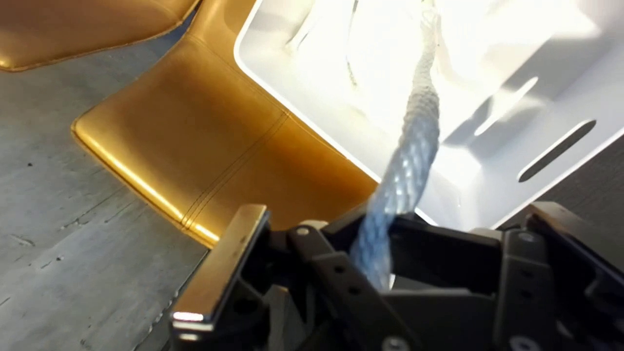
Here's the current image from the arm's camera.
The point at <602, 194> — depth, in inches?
25.1
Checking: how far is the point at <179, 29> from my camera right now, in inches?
22.9
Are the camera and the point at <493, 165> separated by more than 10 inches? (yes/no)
yes
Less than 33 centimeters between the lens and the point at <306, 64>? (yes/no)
no
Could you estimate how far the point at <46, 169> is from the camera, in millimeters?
482
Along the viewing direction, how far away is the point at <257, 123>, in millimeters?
579
